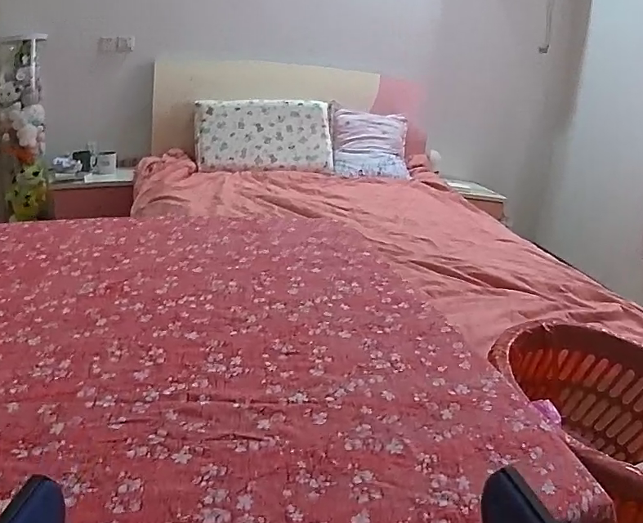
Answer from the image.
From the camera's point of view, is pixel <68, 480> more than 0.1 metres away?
yep
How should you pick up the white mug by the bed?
Gently and upright, in case it's full.
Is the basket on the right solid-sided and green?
No, it's orange-red with slotted sides.
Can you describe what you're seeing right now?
I see a bedroom with a bed in coral-pink bedding, pillows at the headboard, a red floral cloth in front, a plastic basket and a nightstand on each side.
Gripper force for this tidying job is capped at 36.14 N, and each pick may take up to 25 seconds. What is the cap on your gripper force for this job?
My gripper force is capped at 36.14 N.
